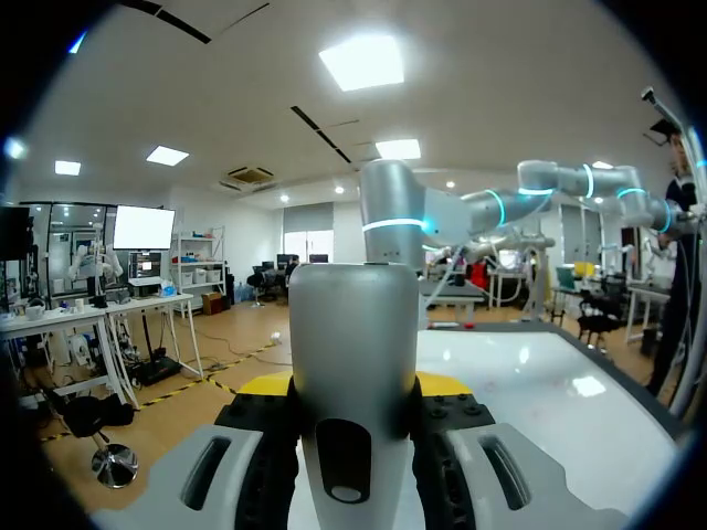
How far from the camera would you say the surface at (431, 171) is?
(a) 3.71 m
(b) 2.50 m
a

What distance is the surface at (323, 253) from the camera at?
(a) 8.34 m
(b) 3.73 m
(c) 5.58 m
(d) 12.46 m
c

Camera-to-surface at (272, 320) range?
(a) 3.66 m
(b) 13.09 m
(c) 6.92 m
(d) 1.94 m
a

